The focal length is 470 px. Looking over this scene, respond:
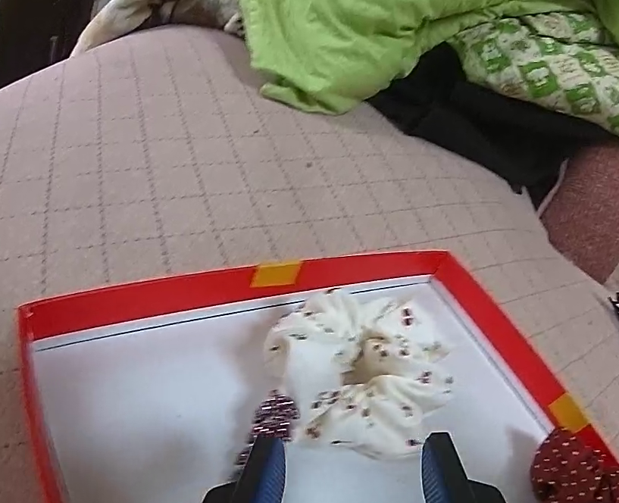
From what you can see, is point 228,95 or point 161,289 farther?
point 228,95

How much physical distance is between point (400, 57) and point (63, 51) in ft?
2.165

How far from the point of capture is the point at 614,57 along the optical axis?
1.493 ft

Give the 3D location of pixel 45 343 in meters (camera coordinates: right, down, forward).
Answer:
(-0.114, 0.034, 0.173)

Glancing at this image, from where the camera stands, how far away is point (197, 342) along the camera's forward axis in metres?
0.206

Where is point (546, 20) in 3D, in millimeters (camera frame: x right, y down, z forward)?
(272, -293, 460)

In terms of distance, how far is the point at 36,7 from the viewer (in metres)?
0.628

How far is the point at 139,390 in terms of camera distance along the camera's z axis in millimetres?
177

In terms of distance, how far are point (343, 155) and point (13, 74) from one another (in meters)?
0.661

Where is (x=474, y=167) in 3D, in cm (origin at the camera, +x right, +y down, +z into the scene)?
(18.2, -9.9, 49.5)

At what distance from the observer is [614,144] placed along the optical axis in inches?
18.76

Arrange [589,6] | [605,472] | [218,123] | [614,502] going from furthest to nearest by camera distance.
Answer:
[589,6], [218,123], [605,472], [614,502]

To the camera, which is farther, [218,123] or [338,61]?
[338,61]

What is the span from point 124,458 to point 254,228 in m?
0.174

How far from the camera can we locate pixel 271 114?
0.412 meters

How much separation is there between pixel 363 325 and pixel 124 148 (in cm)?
22.1

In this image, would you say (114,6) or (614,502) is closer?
(614,502)

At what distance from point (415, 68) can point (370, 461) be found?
451 millimetres

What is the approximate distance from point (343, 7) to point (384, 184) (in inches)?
7.18

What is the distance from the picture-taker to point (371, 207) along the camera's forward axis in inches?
14.42

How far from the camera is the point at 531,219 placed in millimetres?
497

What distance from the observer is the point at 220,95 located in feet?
1.342

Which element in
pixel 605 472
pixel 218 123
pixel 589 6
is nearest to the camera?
pixel 605 472
